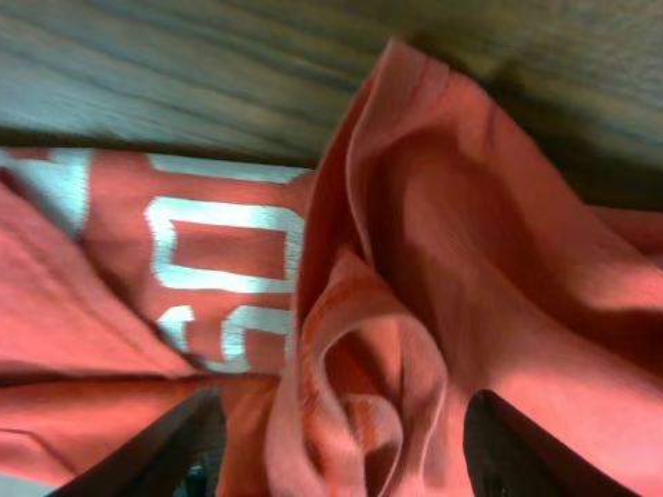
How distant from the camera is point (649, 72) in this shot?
98 millimetres

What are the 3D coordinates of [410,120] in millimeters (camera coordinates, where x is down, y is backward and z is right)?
(-31, -107, 19)

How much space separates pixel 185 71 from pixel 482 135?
0.083 metres

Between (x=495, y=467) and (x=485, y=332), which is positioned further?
(x=485, y=332)

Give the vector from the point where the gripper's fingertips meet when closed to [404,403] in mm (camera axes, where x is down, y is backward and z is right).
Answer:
(5, -19, 16)

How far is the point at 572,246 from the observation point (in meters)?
0.104

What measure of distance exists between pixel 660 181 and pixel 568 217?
0.026 m

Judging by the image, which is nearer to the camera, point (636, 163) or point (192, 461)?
point (192, 461)

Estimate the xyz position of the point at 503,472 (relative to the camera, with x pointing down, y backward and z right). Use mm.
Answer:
(37, -73, 29)

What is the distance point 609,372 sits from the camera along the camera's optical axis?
96 millimetres

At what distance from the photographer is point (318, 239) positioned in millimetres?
111

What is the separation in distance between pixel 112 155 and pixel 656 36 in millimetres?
144

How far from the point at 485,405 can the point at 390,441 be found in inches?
1.52

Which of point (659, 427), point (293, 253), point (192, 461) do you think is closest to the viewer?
point (192, 461)

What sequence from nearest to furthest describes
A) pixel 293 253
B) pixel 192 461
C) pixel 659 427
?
pixel 192 461
pixel 659 427
pixel 293 253

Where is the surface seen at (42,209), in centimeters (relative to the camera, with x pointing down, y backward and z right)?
(-1.2, -13.9, -8.8)

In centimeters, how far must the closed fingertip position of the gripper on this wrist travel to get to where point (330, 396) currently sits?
0.9

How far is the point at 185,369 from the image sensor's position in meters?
0.150

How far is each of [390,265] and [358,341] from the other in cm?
2.0

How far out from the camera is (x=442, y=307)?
0.106 meters

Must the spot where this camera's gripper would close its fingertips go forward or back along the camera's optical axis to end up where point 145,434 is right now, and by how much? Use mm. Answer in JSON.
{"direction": "back", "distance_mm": 23}

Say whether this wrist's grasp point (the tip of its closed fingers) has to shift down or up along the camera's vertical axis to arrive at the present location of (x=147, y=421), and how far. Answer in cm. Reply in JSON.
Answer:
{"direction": "down", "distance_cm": 2.6}

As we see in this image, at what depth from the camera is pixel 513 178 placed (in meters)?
0.106

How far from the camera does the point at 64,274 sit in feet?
0.455

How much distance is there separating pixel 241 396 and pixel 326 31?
11.1 centimetres

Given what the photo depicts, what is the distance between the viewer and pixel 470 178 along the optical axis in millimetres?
106

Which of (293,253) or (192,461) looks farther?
(293,253)
